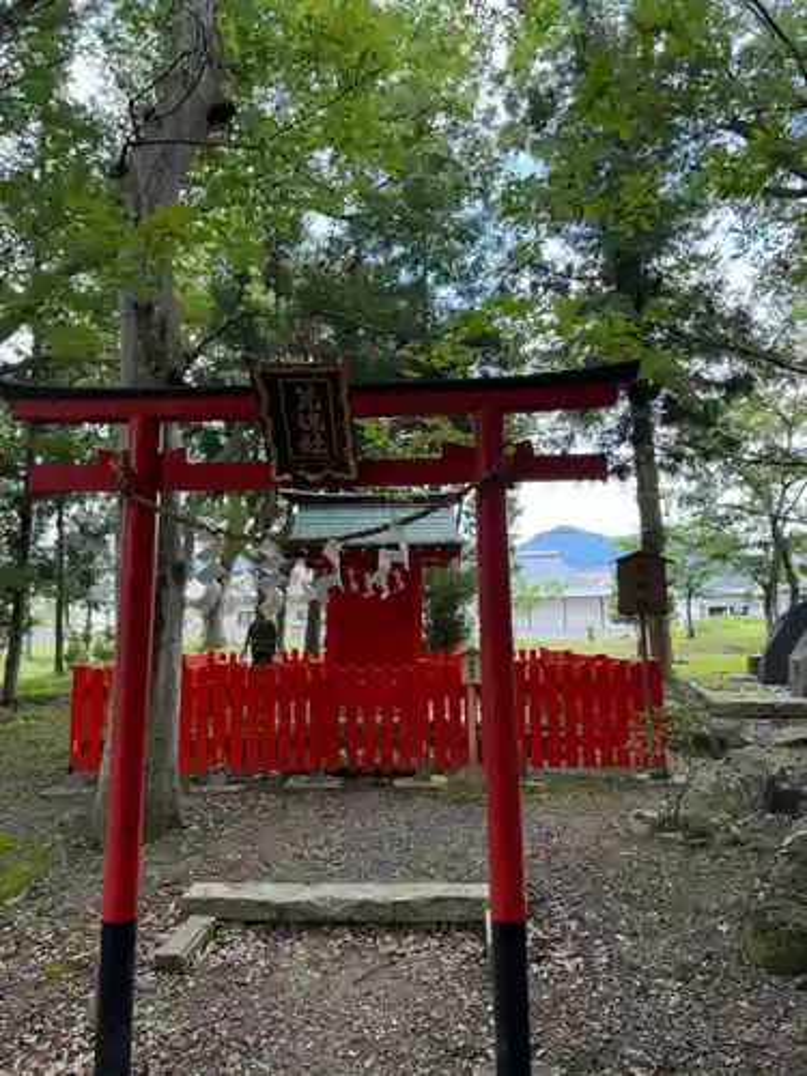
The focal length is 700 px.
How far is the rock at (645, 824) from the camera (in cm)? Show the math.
Edge pixels: (628, 821), (657, 821)
True size ≈ 25.8 cm
Size in pixels = 657 - 628 = 29 px
Depth = focal length × true size / size in pixels = 700 × 25.8 / 29 = 622.8 cm
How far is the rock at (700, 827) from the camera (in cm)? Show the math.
Edge pixels: (680, 829), (720, 829)
True size ≈ 33.4 cm
Size in pixels = 720 - 680 = 40 px
Depth = focal length × true size / size in pixels = 700 × 33.4 / 40 = 584.5 cm
